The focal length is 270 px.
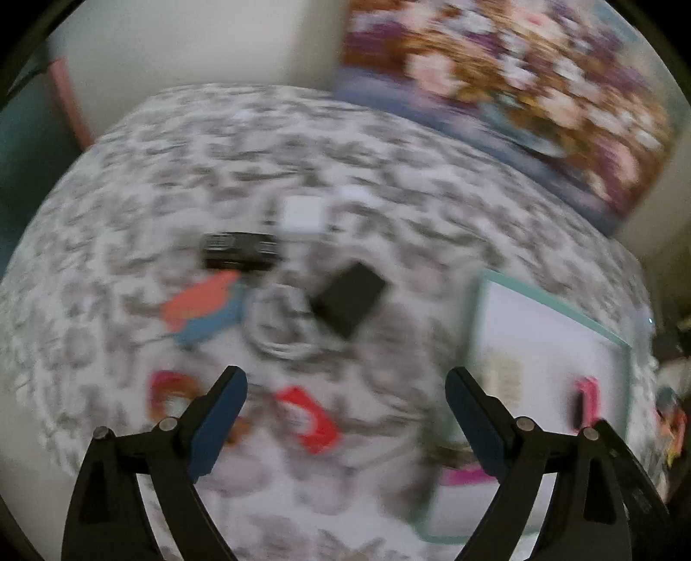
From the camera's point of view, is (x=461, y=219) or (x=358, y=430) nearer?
(x=358, y=430)

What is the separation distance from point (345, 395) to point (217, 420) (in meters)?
0.124

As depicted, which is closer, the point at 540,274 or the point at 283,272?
the point at 283,272

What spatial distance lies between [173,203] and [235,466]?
27.7 cm

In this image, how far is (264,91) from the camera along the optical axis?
0.366 m

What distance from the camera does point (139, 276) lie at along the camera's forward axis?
210 mm

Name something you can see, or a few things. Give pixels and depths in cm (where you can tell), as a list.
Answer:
- black box [348,298]: 19.2 cm
- tray [557,315]: 21.7 cm
- white ring [281,328]
- white square [302,214]: 22.2 cm

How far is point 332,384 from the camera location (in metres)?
0.193

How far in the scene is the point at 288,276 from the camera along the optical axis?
225 millimetres

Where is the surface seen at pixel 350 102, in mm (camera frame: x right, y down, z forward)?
(10, -323, 355)

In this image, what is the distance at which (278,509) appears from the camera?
0.486ft

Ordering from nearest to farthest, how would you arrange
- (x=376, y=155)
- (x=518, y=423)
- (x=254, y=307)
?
(x=518, y=423), (x=254, y=307), (x=376, y=155)

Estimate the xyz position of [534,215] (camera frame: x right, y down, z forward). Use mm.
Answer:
(270, -115, 293)

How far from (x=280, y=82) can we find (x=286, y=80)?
0.050 feet

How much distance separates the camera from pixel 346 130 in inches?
12.57

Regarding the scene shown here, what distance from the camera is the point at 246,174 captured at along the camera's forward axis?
27.0 cm

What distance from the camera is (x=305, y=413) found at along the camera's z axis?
16.4 centimetres

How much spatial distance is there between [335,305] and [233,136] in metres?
0.301
